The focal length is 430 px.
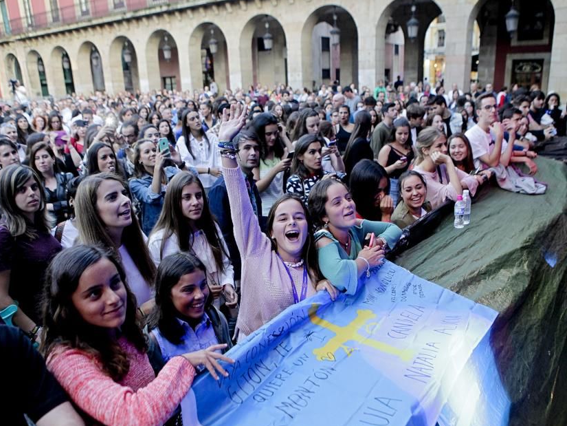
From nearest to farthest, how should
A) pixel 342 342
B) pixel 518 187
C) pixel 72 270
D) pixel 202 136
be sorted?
1. pixel 72 270
2. pixel 342 342
3. pixel 518 187
4. pixel 202 136

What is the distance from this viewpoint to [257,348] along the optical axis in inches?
72.6

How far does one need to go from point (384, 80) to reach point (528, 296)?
15230mm

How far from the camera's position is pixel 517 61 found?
58.9 ft

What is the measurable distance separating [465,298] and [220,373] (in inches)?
54.7

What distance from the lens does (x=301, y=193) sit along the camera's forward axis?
377 cm

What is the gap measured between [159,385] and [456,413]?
1244 millimetres

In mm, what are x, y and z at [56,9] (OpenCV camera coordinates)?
(-15253, -13694, 29572)

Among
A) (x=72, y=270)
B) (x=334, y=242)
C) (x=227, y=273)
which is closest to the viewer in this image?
(x=72, y=270)

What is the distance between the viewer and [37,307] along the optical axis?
8.35 ft

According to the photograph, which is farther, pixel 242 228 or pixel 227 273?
pixel 227 273

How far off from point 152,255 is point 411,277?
5.46 ft

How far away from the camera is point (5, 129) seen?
6339 mm

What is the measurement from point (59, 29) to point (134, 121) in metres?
25.7

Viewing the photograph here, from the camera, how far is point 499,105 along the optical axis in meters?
12.3

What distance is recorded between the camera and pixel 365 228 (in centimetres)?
289

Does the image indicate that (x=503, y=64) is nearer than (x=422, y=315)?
No

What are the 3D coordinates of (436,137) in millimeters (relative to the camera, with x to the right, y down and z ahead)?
(1402, -691, 3923)

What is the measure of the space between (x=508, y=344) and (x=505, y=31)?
19487mm

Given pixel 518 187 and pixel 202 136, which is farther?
pixel 202 136

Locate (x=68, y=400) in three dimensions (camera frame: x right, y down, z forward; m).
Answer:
(-0.68, 0.59, 1.39)

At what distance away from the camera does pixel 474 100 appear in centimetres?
1201

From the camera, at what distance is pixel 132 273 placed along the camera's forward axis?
2.68 meters
